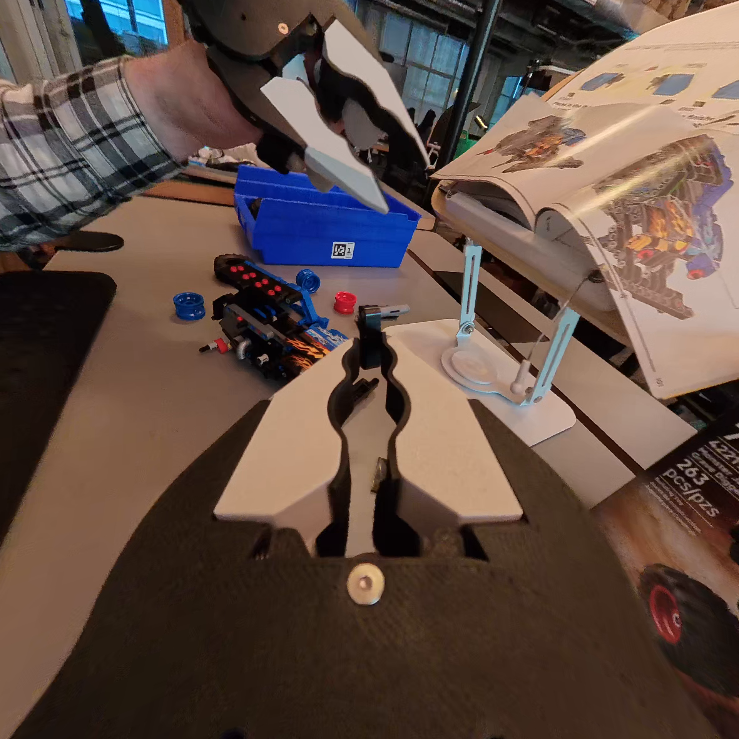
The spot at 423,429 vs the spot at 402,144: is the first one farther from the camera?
No.

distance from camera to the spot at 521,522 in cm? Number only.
6.3

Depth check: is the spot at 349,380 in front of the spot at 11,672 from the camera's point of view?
Yes.

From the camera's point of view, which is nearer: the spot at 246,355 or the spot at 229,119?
spot at 229,119

